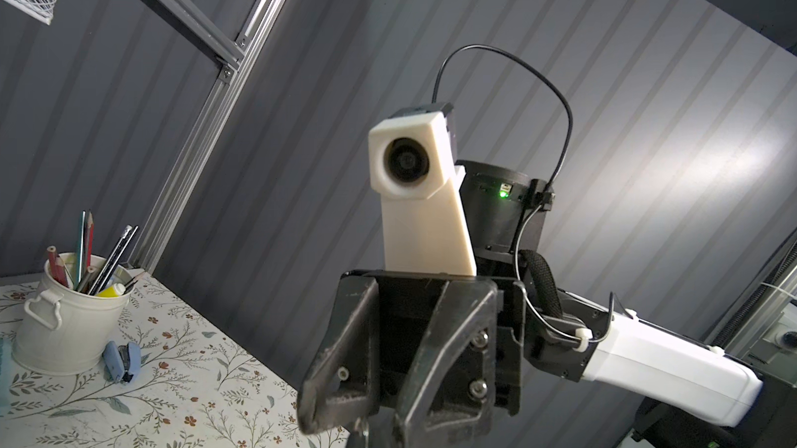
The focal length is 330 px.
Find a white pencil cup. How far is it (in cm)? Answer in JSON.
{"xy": [69, 323], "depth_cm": 39.0}
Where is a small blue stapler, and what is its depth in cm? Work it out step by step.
Pixel: (122, 357)
Endpoints: (121, 381), (122, 345)
Span in pixels = √((122 − 121)² + (381 − 345)²) = 36 px
True span ≈ 5.1 cm
Distance from the camera = focal length × true span ÷ span in pixels = 330 × 5.1 ÷ 36 = 46.7 cm
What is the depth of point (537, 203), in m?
0.236
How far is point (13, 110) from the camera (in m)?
0.405
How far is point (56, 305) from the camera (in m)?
0.375
